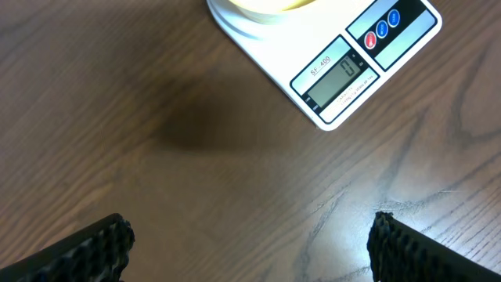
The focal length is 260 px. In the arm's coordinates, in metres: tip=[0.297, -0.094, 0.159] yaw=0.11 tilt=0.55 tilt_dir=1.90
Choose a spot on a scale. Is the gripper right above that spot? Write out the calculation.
Scale: pixel (333, 52)
Spot straight below the gripper: (272, 187)
Error right in the image ≈ 0.057 m
Error up in the image ≈ 0.128 m
Image right, in the arm's axes = (cos(yaw), sin(yaw)) = (cos(0.11), sin(0.11)) = (0.994, 0.110)
Image up, in the arm's axes = (-sin(yaw), cos(yaw)) = (-0.110, 0.994)
Move = error right × image right + error up × image up = 0.057 × (0.994, 0.110) + 0.128 × (-0.110, 0.994) = (0.043, 0.134) m
Goal = tip + move = (0.297, -0.094) + (0.043, 0.134) = (0.340, 0.040) m
Distance to move = √(0.043² + 0.134²) = 0.141 m
Lined up (within 0.02 m)? 0.141 ≥ 0.02, so no
